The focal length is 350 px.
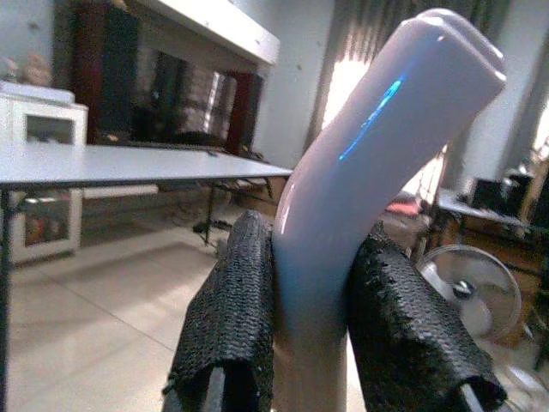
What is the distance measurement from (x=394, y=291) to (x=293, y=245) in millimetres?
23

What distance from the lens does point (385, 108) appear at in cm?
7.1

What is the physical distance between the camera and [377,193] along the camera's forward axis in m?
0.074

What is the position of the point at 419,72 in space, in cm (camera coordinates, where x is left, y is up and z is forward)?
(-2.9, 2.6, 6.8)

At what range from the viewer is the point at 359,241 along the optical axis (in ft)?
0.251

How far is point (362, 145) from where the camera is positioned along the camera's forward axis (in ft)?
0.236

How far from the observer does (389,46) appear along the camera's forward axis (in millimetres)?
75

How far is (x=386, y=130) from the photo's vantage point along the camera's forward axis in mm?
71

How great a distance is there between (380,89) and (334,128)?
0.013 metres

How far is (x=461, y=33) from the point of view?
0.071 metres

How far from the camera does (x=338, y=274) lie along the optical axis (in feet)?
0.251

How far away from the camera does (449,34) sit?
0.066 metres

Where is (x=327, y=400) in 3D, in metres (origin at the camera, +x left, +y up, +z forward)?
(-0.014, -0.053, 0.092)

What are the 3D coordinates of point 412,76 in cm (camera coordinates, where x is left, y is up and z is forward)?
(-2.7, 2.5, 6.9)

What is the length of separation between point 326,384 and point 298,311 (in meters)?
0.025

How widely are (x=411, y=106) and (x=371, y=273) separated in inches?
1.38

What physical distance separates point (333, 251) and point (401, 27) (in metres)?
0.050
